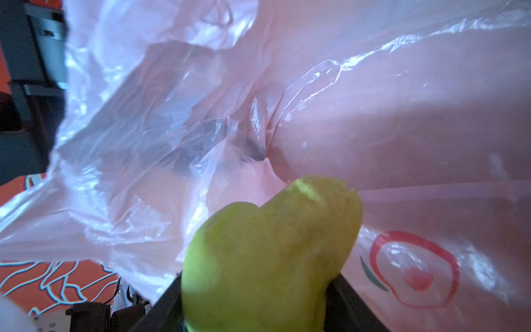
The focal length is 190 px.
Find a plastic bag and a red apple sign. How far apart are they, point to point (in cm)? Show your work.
Plastic bag: pixel (379, 95), depth ~ 15.8 cm
Red apple sign: pixel (417, 277), depth ~ 12.7 cm
Gap across the image ~ 12.7 cm
Depth gap = 15.8 - 12.7 = 3.1 cm
Distance = sqrt(gap across the image**2 + depth gap**2) = sqrt(12.7**2 + 3.1**2) = 13.1 cm
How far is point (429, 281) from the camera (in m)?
0.12
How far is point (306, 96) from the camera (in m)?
0.20
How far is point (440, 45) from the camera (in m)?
0.13
